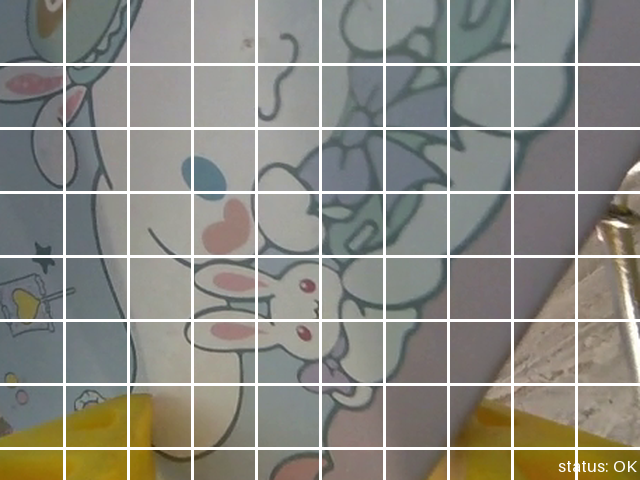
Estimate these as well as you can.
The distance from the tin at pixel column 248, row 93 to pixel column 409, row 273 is 4 cm.
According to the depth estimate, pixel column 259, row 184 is 8 cm from the camera.
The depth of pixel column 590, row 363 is 13 cm.
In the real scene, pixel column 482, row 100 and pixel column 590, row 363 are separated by 9 cm, point to point.
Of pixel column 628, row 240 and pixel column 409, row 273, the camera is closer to pixel column 409, row 273.
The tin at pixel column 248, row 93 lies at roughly 8 cm from the camera.
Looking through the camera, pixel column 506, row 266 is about 7 cm away.
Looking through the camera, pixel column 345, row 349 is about 8 cm away.
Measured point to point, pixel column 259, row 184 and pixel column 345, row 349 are 3 cm apart.
